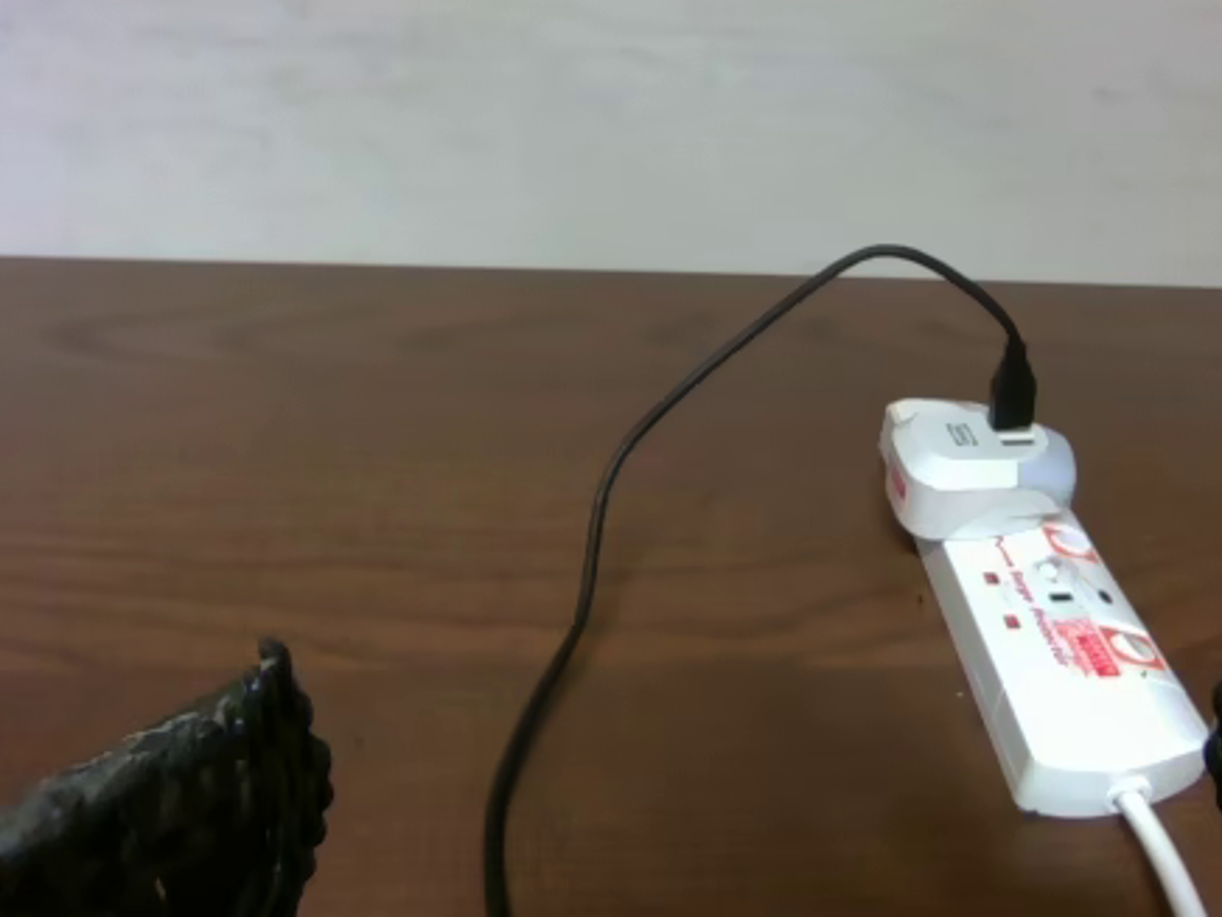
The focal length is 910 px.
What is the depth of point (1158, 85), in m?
0.583
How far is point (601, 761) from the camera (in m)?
0.286
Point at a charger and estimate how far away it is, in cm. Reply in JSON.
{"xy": [954, 461], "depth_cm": 34.3}
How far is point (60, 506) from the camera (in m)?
0.374
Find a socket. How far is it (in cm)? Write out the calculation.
Pixel: (1049, 637)
Edge pixels: (973, 696), (1146, 629)
Size in pixels = sqrt((1146 - 973)^2 + (696 - 629)^2) = 186 px
Actual size ≈ 6.7 cm
Distance = focal length * actual size / size in pixels = 910 * 6.7 / 186 = 32.8 cm
